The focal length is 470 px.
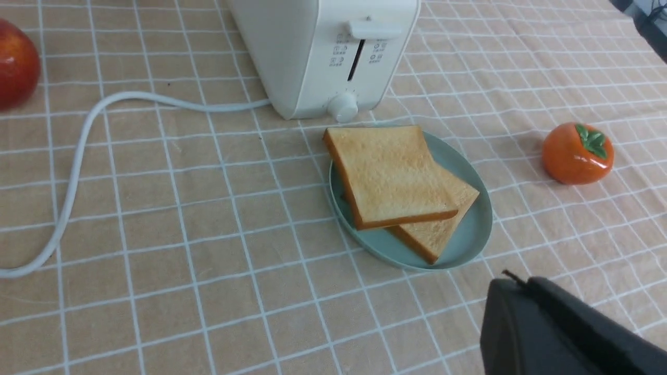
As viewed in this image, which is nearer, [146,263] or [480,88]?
[146,263]

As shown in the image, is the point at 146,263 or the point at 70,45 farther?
the point at 70,45

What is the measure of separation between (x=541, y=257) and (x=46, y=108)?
1.713ft

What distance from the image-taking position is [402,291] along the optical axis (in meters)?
0.449

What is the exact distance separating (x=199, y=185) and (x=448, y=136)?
1.032ft

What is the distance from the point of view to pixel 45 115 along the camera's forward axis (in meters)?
0.420

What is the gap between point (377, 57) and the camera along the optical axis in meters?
0.477

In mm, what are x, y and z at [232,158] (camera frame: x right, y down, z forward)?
(-103, -34, 464)

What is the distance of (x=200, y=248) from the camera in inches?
15.78

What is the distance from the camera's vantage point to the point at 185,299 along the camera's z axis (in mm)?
374

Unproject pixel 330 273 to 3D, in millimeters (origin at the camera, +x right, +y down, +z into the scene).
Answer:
(-6, 73, 432)

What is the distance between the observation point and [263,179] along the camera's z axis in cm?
46.3

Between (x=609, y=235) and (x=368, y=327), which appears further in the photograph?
(x=609, y=235)

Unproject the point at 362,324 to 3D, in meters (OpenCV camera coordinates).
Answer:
(0.023, 0.116, 0.418)

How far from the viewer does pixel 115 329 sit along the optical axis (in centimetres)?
34.6

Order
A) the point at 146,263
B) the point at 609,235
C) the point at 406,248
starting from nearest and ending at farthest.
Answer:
1. the point at 146,263
2. the point at 406,248
3. the point at 609,235

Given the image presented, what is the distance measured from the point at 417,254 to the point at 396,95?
0.233 m

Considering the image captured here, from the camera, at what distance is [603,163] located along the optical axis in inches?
21.71

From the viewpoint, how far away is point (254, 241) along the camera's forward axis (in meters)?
0.422

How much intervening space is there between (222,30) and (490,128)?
0.364 m

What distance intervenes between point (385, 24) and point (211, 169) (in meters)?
0.215

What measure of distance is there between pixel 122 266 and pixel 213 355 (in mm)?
100

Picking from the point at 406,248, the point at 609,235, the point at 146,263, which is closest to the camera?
the point at 146,263
